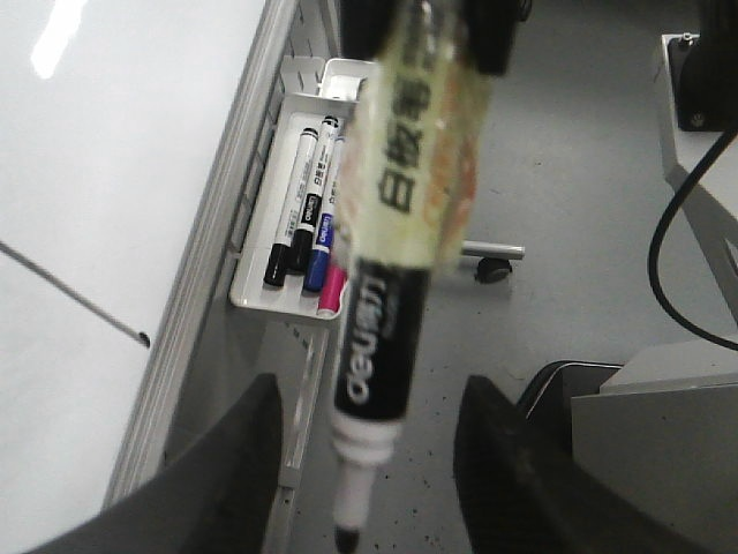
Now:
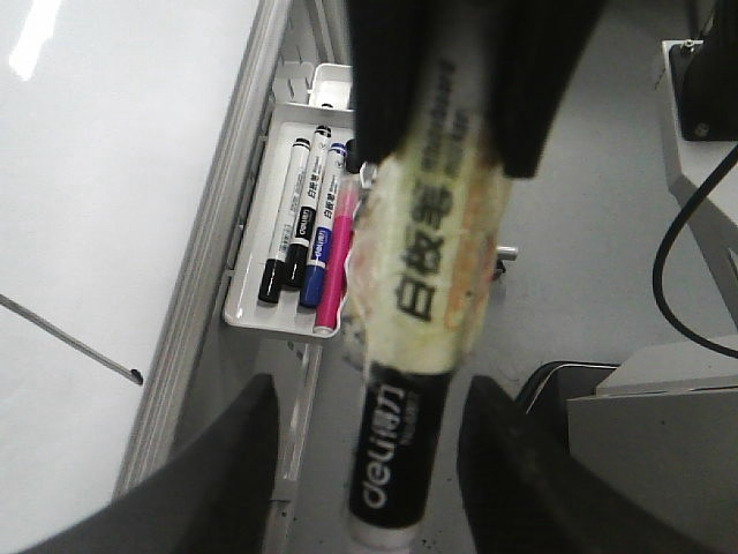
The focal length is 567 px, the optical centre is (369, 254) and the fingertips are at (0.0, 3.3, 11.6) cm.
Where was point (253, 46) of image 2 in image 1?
[262, 32]
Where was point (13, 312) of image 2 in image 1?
[30, 270]
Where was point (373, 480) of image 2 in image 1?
[356, 373]
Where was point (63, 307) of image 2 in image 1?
[77, 269]
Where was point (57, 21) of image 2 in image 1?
[80, 21]
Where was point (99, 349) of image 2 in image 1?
[110, 310]
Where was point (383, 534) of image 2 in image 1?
[366, 427]
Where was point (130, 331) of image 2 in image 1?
[139, 296]
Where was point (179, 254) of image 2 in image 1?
[186, 226]
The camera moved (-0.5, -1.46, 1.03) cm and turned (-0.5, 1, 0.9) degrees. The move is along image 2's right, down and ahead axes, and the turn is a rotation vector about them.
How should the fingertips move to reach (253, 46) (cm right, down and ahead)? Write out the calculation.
In image 1: (262, 32)
Lens distortion: small
Without the rotation = (262, 32) rotated by (0.5, -1, -0.9) degrees = (248, 27)
Shift in y = 27 − 46 = -19 px
Pixels from centre = 27 − 254 = -227 px
Depth = (focal length × move down − pixels from centre × move ahead) ÷ shift = (567 × (-1.46) − (-227) × 1.03) ÷ (-19) = (-827.82 − (-233.81)) ÷ (-19) = -594.01 ÷ (-19) = 31.3 cm
Right of the camera ≈ -6.4 cm
Down from the camera ≈ -11.3 cm
From the fingertips = (right, down, depth) − fingertips = (-6.4, -11.3, 31.3) − (0.0, 3.3, 11.6) = (-6.4, -14.6, 19.7) cm
Between the fingers? no
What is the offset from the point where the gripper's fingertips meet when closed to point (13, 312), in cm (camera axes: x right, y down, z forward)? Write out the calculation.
In image 1: (30, 270)
Lens distortion: small
Without the rotation = (30, 270) rotated by (0.5, -1, -0.9) degrees = (17, 271)
Shift in y = 271 − 312 = -41 px
Pixels from centre = 271 − 254 = 17 px
Depth = (focal length × move down − pixels from centre × move ahead) ÷ shift = (567 × (-1.46) − 17 × 1.03) ÷ (-41) = (-827.82 − 17.51) ÷ (-41) = -845.33 ÷ (-41) = 20.6 cm
Right of the camera = (x − centre x) × depth ÷ focal length = (13 − 369) × 20.6 ÷ 567 = -12.9 cm
Down from the camera = (y − centre y) × depth ÷ focal length = (312 − 254) × 20.6 ÷ 567 = 2.1 cm
From the fingertips = (right, down, depth) − fingertips = (-12.9, 2.1, 20.6) − (0.0, 3.3, 11.6) = (-12.9, -1.2, 9.0) cm
Between the fingers? no
